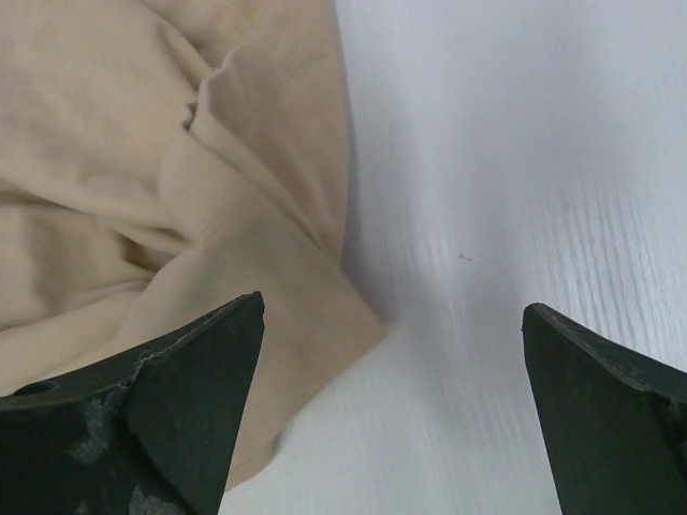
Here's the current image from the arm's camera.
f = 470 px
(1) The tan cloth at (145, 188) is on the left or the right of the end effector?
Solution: With the gripper as reference, the tan cloth at (145, 188) sits to the left.
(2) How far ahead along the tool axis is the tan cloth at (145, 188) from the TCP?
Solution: The forward distance from the fingertips along the tool axis to the tan cloth at (145, 188) is 7.9 cm.
